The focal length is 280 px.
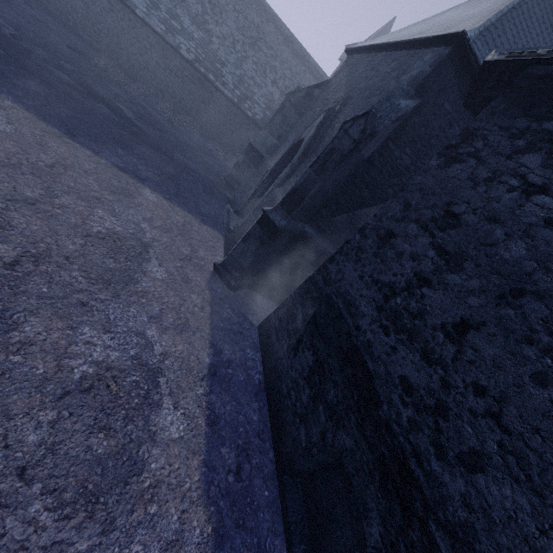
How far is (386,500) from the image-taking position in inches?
130

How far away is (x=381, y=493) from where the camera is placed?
339 centimetres

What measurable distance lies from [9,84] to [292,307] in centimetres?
965

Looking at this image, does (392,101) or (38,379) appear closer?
(38,379)

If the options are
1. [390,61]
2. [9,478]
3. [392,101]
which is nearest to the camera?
[9,478]

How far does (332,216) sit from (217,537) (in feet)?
23.2

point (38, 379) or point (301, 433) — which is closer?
point (38, 379)

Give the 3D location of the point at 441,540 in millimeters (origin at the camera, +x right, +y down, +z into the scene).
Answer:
(1659, 2661, 2787)

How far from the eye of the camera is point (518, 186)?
3.80 m

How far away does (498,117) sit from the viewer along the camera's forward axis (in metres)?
4.61

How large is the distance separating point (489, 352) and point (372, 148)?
210 inches

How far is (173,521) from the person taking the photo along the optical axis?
11.1 feet

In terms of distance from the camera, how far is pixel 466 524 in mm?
2697

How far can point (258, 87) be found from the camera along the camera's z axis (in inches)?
760

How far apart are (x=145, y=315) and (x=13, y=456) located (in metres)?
2.62

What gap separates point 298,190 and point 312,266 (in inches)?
105

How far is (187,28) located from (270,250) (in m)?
17.9

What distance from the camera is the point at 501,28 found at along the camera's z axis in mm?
6469

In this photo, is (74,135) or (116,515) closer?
(116,515)

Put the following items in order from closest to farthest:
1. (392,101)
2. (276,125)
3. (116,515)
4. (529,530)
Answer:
(529,530) → (116,515) → (392,101) → (276,125)

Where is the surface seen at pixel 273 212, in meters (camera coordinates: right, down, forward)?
(-0.07, -1.58, 6.80)

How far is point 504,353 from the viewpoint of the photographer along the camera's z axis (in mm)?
3049

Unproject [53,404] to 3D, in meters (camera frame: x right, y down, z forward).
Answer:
(-2.72, 1.56, 3.37)
